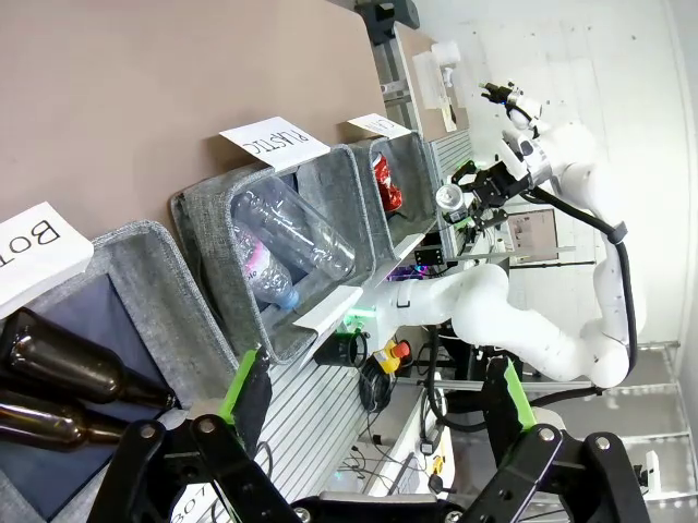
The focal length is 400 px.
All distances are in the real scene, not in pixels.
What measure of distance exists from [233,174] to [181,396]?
0.263m

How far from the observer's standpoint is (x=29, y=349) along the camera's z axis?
0.239 m

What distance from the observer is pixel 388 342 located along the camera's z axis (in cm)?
109.6

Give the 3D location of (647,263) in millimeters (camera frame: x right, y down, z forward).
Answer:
(2541, -35, 2709)

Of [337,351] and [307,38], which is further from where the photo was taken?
[337,351]

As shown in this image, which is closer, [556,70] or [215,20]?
[215,20]

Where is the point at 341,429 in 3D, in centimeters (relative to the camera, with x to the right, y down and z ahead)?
(-2.0, 42.3, 97.0)

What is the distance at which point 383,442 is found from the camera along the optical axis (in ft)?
3.660

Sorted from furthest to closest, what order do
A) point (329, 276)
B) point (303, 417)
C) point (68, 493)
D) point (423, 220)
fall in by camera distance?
point (423, 220) → point (303, 417) → point (329, 276) → point (68, 493)

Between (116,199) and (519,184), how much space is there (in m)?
0.668

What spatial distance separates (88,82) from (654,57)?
3.460 metres

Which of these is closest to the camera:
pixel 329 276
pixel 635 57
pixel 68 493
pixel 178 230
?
pixel 68 493

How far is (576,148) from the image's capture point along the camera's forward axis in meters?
0.682

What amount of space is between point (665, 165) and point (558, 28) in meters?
1.360

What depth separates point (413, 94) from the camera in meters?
1.756

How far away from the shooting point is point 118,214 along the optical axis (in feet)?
1.202

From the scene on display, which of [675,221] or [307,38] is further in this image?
[675,221]

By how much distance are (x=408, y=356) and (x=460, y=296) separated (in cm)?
36.3

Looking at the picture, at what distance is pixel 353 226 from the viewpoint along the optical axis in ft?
2.098

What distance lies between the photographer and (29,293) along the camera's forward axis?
0.217 m

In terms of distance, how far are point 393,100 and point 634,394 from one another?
2.948 metres

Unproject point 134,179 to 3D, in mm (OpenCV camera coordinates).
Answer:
(-236, -97, 384)

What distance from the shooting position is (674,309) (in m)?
2.689
